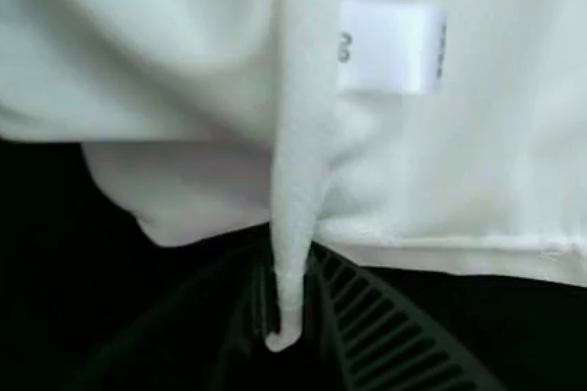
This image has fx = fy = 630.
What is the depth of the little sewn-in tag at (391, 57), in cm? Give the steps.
Real size ~ 2.3 cm
Edge pixels: (390, 94), (394, 0)
Size in the image = sqrt((394 - 390)**2 + (94 - 0)**2) = 94 px
Depth = focal length * real size / size in the image = 630 * 2.3 / 94 = 15.4 cm
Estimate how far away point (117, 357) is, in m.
0.106
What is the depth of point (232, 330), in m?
0.120
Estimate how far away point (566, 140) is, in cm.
16.5
